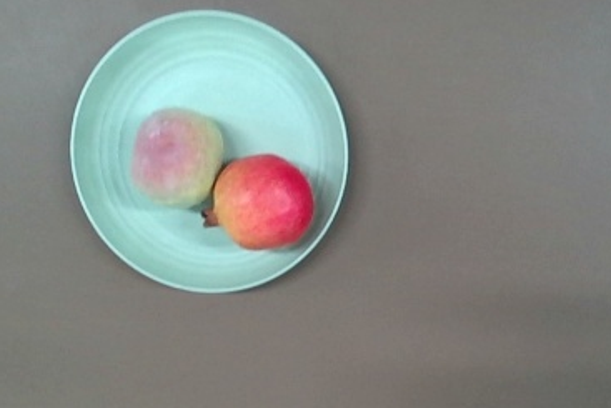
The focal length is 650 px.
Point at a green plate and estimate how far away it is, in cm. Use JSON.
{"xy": [218, 64], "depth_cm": 53.0}
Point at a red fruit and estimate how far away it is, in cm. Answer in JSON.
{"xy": [263, 197], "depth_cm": 48.8}
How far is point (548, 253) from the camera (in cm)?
55.3
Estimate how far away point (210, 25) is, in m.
0.516
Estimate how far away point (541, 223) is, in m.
0.549
